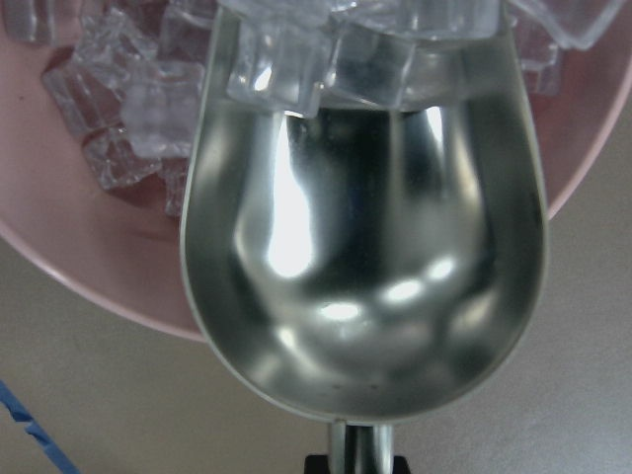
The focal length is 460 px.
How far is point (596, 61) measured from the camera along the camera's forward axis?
13.8 cm

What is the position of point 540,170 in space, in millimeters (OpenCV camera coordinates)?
(65, -19, 133)

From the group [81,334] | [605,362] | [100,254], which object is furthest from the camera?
[605,362]

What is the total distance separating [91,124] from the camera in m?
0.165

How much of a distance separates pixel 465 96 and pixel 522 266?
0.053 meters

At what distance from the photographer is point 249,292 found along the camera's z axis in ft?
0.441

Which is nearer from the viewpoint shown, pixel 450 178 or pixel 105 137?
pixel 450 178

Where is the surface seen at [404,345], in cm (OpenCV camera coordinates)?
(2.5, 3.2, 13.3)

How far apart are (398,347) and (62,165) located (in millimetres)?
131

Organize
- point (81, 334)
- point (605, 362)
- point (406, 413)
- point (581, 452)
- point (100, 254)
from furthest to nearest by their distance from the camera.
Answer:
point (581, 452), point (605, 362), point (81, 334), point (100, 254), point (406, 413)

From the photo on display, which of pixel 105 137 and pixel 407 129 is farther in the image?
pixel 105 137

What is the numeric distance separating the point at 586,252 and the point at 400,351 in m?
0.178

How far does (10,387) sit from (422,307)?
258 millimetres

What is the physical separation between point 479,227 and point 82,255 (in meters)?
0.127

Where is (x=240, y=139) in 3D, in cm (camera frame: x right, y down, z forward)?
(-2.3, -2.8, 13.5)

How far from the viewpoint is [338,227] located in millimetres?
139

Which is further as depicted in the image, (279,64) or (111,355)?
(111,355)

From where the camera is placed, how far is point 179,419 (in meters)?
0.281

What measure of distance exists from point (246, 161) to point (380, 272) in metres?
0.052

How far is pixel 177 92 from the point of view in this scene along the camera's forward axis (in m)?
0.153

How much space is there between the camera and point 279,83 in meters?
0.130

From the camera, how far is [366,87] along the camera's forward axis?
13.3 centimetres

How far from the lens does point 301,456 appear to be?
11.67 inches
